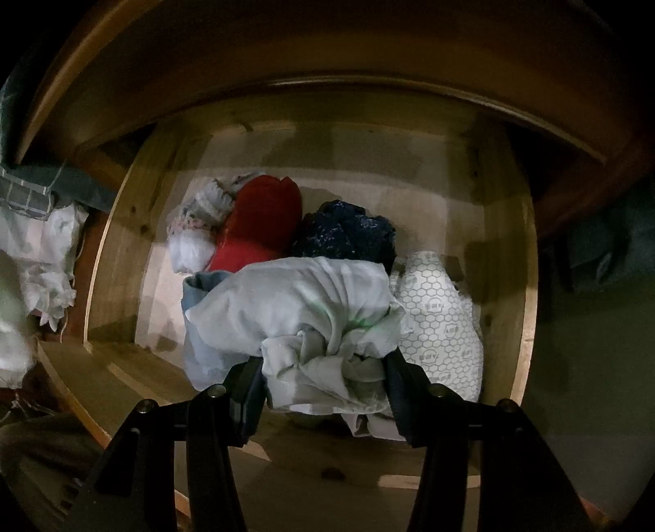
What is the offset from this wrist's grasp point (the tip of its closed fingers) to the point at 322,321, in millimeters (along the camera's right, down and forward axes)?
(-3, -20, -32)

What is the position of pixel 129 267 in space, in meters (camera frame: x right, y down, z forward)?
(-0.219, -0.012, 0.216)

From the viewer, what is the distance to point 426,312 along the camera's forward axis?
0.130m

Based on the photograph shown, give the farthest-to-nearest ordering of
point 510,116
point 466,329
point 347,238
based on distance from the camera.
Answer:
point 347,238 → point 466,329 → point 510,116

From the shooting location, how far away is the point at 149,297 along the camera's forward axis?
23.3 cm

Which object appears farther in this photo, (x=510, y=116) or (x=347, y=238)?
(x=347, y=238)

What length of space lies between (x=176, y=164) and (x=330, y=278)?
280 mm

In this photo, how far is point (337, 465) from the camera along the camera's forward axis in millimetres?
114

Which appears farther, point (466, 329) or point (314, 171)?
point (314, 171)

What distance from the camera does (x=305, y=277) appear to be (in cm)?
10.2

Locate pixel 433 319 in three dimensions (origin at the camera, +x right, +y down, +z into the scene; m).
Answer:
(0.059, 0.022, 0.129)

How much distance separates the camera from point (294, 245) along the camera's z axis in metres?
0.184

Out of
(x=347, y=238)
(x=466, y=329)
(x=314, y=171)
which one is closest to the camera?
(x=466, y=329)

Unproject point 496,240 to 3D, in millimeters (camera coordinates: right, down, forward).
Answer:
(134, -31, 165)

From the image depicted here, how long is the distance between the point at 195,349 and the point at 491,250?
23.1 centimetres

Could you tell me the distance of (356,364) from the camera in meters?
0.101

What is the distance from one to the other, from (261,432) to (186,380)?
98 millimetres

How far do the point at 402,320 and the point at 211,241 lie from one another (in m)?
0.168

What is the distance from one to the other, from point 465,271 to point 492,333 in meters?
0.059

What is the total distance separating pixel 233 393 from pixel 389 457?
109mm

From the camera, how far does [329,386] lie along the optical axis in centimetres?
9.1

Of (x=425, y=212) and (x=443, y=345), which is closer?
(x=443, y=345)

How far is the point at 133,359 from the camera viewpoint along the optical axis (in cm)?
17.9

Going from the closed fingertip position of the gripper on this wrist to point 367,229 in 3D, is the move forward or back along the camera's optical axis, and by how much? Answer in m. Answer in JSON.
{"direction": "forward", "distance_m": 0.051}

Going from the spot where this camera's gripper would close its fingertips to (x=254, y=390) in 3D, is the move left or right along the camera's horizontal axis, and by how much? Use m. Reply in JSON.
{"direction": "left", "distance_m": 0.029}

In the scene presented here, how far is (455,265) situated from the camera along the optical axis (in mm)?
191

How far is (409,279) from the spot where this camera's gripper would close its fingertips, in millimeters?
59
